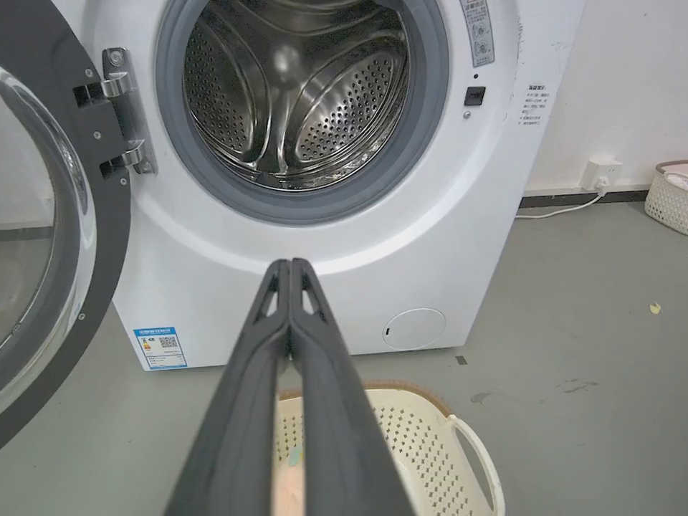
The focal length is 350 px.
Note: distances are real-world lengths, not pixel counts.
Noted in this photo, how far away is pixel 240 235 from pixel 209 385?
0.32 m

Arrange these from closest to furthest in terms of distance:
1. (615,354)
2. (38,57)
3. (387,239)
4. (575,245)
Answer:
1. (38,57)
2. (387,239)
3. (615,354)
4. (575,245)

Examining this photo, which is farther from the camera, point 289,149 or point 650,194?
point 650,194

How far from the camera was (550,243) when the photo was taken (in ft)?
3.50

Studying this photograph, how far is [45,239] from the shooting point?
27.9cm

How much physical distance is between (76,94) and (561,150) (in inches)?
48.87

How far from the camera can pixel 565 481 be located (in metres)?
0.55

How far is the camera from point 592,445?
1.972ft

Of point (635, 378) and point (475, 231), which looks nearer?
point (475, 231)

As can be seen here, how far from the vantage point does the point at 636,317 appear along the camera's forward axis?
842 millimetres

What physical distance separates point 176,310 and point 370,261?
315 mm

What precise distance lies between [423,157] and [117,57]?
0.38m

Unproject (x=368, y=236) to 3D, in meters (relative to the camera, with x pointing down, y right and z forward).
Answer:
(-0.032, 0.034, 0.530)

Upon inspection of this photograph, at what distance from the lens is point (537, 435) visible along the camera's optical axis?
611 millimetres

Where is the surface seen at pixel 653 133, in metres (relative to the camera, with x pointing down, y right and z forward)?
(-0.383, 0.949, 1.142)

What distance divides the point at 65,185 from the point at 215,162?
0.680ft

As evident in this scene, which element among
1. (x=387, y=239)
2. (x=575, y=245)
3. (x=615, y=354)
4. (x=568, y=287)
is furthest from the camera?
(x=575, y=245)

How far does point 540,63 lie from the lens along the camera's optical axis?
41.1cm

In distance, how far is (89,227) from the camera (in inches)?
10.72

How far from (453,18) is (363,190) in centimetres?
21.9

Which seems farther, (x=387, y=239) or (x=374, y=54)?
(x=374, y=54)

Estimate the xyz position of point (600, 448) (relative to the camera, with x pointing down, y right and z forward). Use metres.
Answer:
(0.305, 0.407, 0.597)

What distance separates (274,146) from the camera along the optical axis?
79.3 cm
